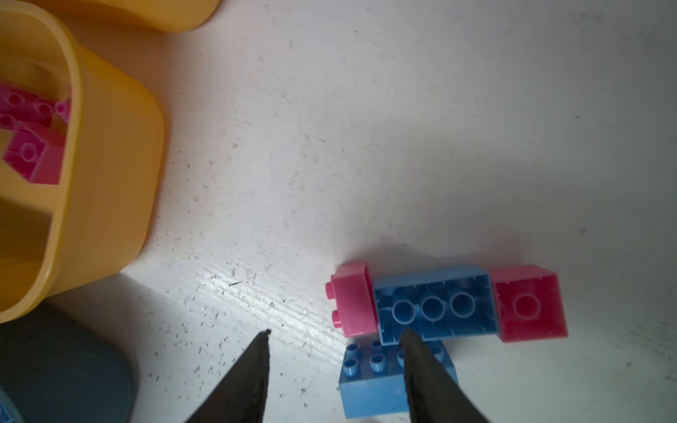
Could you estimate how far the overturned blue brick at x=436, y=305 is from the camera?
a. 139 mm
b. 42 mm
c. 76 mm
a. 139 mm
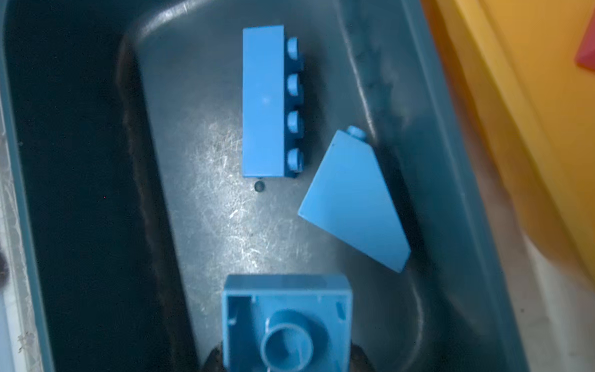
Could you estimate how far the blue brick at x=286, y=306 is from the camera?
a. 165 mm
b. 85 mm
b. 85 mm
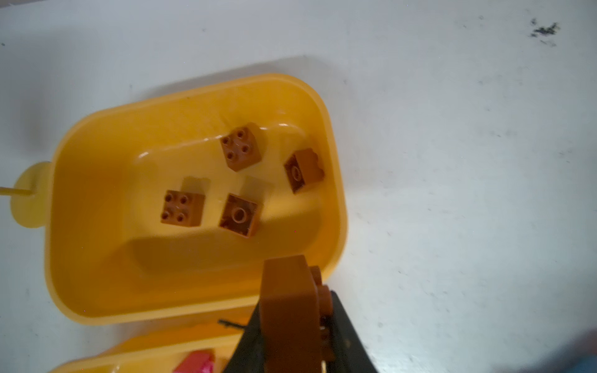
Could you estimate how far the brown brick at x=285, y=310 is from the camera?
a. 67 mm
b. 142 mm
a. 67 mm
